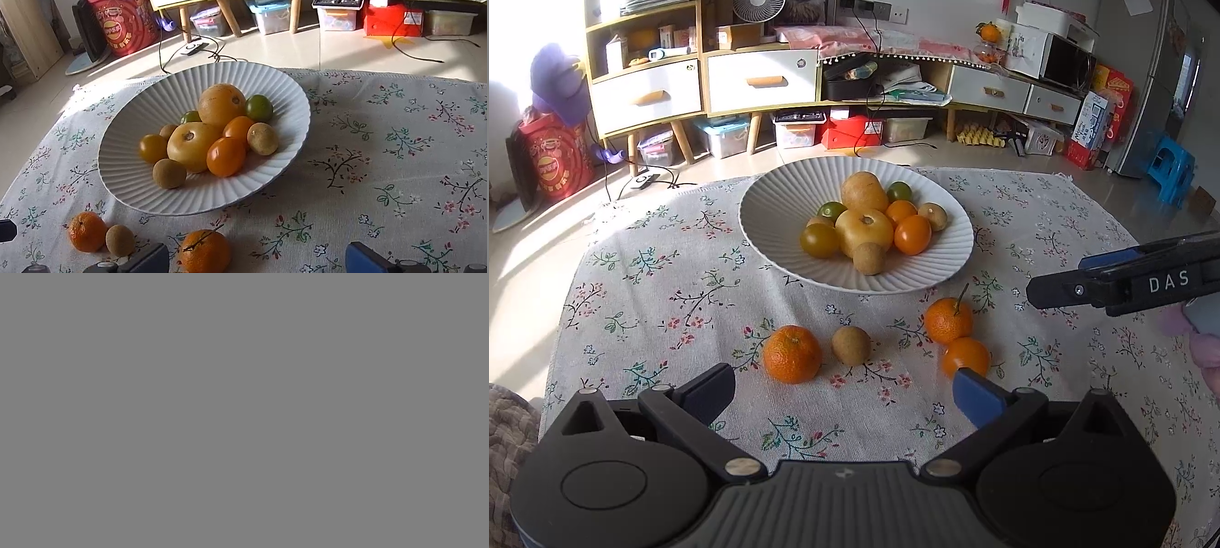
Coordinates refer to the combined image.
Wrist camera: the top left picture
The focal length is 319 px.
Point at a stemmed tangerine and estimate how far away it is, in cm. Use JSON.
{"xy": [205, 252], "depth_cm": 21.3}
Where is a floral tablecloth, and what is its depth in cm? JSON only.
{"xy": [451, 182], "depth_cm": 24.0}
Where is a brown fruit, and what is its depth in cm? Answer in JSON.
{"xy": [119, 239], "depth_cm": 23.7}
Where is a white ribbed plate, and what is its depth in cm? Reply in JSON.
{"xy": [123, 177], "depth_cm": 26.8}
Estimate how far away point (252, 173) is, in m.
0.253
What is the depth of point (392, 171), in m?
0.260
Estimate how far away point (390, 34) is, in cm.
101.7
